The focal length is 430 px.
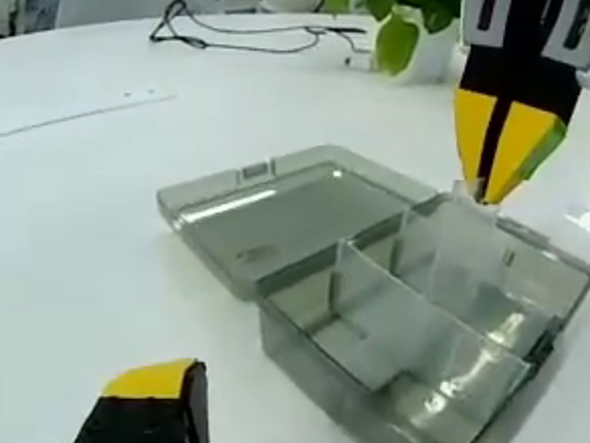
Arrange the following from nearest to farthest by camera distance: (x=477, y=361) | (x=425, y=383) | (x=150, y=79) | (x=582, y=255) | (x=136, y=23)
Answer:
(x=477, y=361) < (x=425, y=383) < (x=582, y=255) < (x=150, y=79) < (x=136, y=23)

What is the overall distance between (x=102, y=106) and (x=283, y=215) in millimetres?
333

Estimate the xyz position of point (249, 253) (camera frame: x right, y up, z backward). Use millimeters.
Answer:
(-26, -18, -240)

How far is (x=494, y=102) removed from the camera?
160 millimetres

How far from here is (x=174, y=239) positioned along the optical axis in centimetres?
28.9

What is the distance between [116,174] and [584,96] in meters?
1.050

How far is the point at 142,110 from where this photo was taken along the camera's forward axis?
1.551 ft

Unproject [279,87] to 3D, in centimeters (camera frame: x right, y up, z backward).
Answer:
(-2.7, 18.4, -58.4)

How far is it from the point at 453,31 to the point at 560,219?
45.2 cm

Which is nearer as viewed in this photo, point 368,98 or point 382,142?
point 382,142

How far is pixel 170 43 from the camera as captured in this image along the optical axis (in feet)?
2.481

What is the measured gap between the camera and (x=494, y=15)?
6.20 inches

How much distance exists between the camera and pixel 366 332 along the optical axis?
229 millimetres

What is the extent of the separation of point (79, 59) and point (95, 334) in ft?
1.963

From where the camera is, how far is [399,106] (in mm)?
569

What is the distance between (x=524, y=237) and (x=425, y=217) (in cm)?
6.6

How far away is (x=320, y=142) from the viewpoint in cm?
44.0

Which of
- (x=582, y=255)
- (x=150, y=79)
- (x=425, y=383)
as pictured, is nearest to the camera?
(x=425, y=383)

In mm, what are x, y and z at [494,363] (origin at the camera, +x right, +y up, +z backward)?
(81, -63, -161)

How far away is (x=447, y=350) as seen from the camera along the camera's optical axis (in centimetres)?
18.3

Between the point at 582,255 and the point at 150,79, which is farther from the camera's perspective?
the point at 150,79

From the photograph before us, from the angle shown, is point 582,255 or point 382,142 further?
point 382,142

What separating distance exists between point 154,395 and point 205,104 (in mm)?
458
